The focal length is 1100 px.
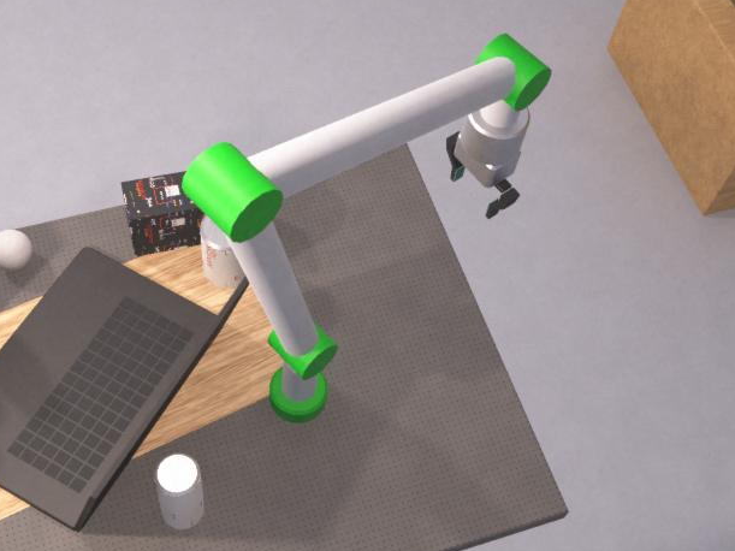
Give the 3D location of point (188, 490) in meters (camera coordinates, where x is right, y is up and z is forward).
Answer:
(-0.207, -0.248, 1.264)

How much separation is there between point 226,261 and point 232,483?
0.295m

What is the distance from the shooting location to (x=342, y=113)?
2788 millimetres

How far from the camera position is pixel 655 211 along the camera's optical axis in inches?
107.23

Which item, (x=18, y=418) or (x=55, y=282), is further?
(x=55, y=282)

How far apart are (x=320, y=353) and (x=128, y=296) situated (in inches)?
13.91

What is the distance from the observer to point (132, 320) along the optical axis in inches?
59.02

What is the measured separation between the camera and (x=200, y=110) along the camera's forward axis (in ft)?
9.029

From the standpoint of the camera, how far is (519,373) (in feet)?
8.077

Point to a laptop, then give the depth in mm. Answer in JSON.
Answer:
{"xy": [79, 386], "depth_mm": 1443}

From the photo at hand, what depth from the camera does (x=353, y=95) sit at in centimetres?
282.1

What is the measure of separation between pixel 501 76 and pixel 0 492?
0.802 m

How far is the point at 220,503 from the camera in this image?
1396 mm

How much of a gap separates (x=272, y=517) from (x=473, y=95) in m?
0.603

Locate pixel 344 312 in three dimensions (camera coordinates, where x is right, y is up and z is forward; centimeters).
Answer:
(-3.2, -5.2, 155.2)

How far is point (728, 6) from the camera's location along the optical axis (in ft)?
8.326
